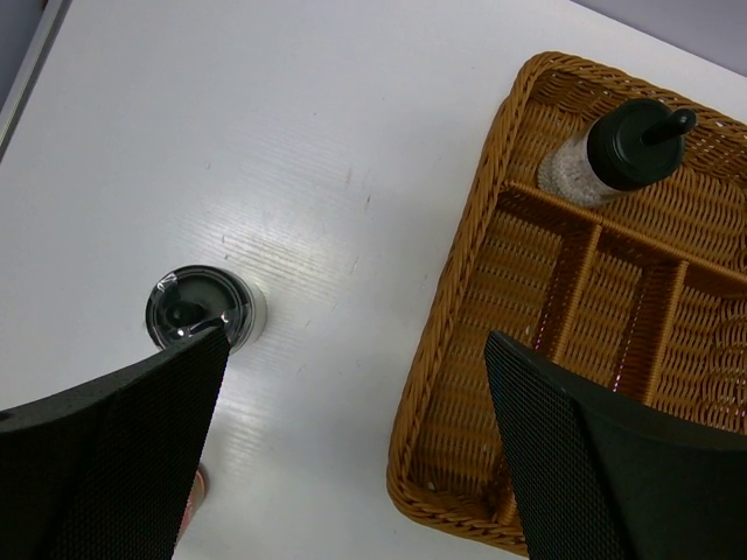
How far do I shift left or right to line up with the cap at pixel <636, 142>? A rough figure will do. Use a full sentence.
The lateral move that lines the hand up with the cap at pixel <636, 142> is 188 millimetres to the right.
Would the gripper still be short of the cap at pixel <636, 142> after advancing 370 millimetres in the direction it points?
no
